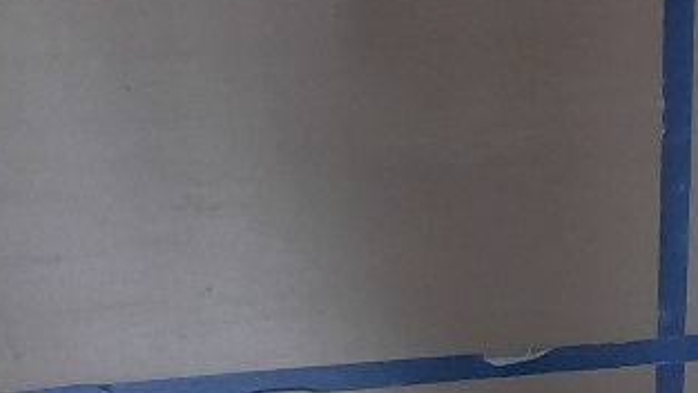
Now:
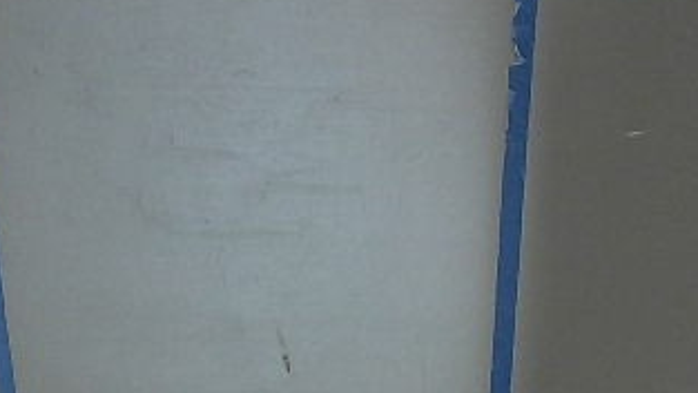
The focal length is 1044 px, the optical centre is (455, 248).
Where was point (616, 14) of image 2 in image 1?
out of view
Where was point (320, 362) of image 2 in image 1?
out of view
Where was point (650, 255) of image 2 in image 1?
out of view
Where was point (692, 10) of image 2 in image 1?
out of view
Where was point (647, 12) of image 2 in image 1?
out of view
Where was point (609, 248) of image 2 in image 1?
out of view
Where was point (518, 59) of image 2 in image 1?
out of view
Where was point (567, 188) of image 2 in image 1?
out of view
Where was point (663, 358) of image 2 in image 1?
out of view
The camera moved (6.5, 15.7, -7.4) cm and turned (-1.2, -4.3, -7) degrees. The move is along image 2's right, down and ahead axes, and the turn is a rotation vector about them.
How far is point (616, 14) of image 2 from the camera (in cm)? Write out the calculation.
Match in image 1: out of view, so can't triangulate
Depth: about 43.0 cm
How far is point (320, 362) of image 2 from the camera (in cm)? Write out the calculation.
Match in image 1: out of view, so can't triangulate
Depth: about 49.1 cm
